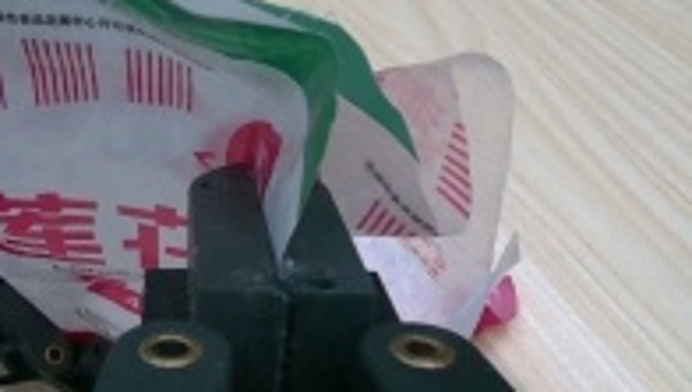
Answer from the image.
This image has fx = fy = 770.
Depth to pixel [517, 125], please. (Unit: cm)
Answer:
About 30.3 centimetres.
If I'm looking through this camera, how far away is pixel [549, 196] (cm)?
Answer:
Approximately 28.4 centimetres.
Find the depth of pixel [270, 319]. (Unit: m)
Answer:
Roughly 0.081 metres from the viewpoint.
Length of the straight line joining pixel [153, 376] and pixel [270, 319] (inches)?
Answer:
About 0.6 inches, straight-line.
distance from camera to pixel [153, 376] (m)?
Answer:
The camera is 0.067 metres from pixel [153, 376].
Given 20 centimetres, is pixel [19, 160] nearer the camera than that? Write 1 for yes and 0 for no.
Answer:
1
